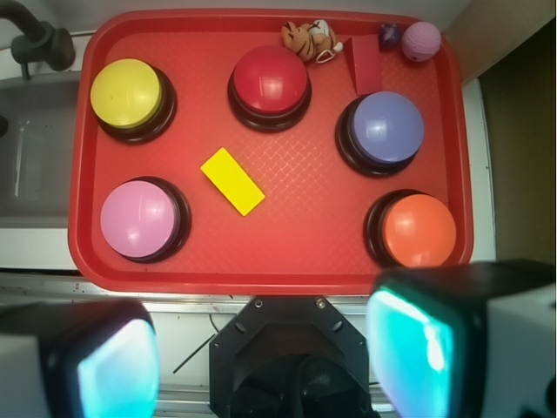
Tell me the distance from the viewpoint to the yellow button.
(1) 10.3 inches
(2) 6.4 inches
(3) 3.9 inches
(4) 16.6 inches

1

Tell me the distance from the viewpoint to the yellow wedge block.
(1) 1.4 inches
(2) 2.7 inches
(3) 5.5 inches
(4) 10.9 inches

4

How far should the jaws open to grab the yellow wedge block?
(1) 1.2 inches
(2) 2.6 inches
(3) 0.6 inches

1

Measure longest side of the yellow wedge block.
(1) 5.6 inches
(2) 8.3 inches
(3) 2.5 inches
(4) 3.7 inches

3

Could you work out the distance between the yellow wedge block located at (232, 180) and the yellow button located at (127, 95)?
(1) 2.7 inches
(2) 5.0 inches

2

